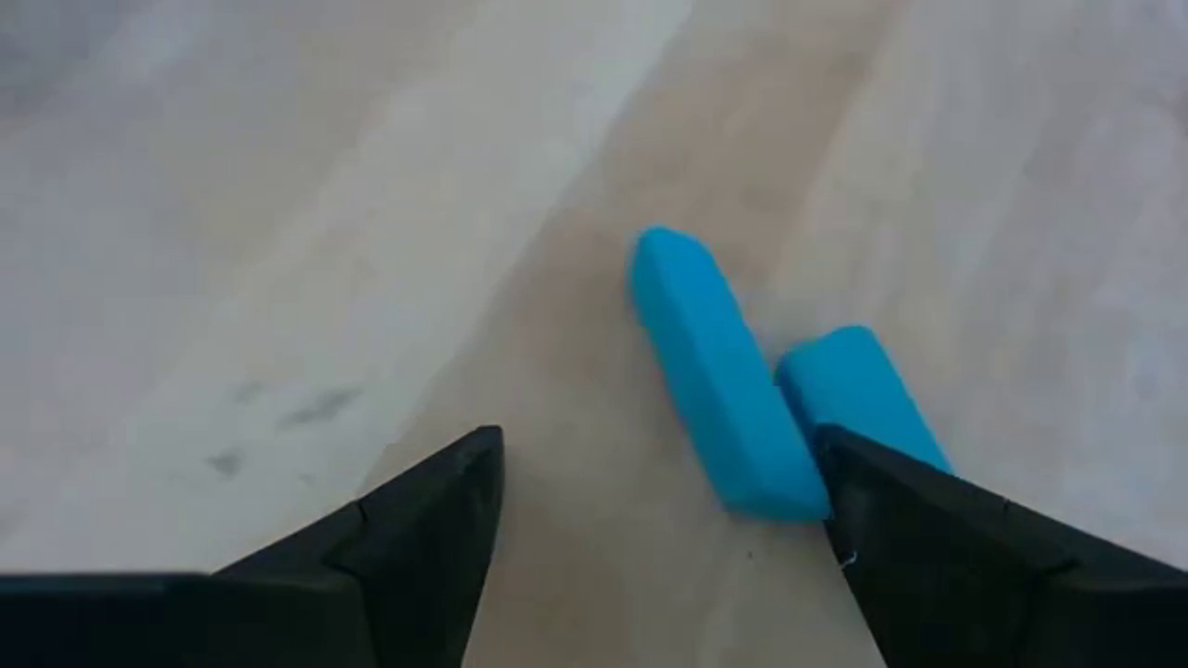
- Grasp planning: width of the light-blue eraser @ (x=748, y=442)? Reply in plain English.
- For the light-blue eraser @ (x=748, y=442), the width is 1.8cm.
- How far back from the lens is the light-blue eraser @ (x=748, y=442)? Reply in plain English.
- The range from the camera to the light-blue eraser @ (x=748, y=442) is 9.9cm.
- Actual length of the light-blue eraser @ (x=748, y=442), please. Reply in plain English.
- Physically, the light-blue eraser @ (x=748, y=442) is about 5.7cm in length.
